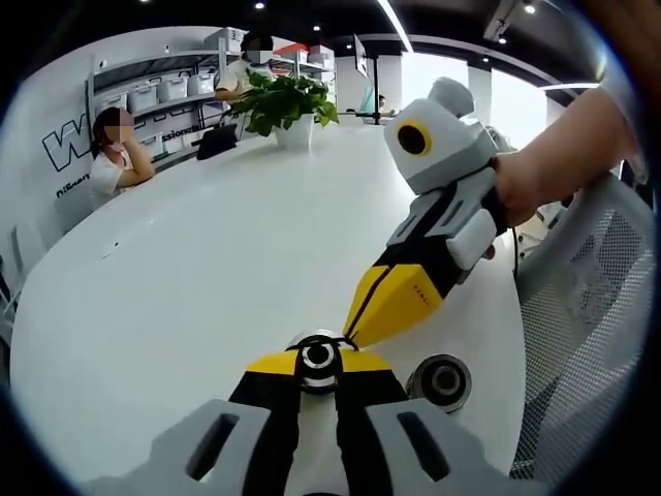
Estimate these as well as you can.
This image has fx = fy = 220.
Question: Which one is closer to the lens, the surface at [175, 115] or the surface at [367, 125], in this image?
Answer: the surface at [367, 125]

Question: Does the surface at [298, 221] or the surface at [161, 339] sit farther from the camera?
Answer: the surface at [298, 221]

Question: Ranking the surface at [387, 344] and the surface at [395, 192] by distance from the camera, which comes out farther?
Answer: the surface at [395, 192]

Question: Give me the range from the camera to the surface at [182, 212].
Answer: 348 millimetres

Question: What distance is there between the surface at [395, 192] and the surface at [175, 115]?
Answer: 2788 millimetres

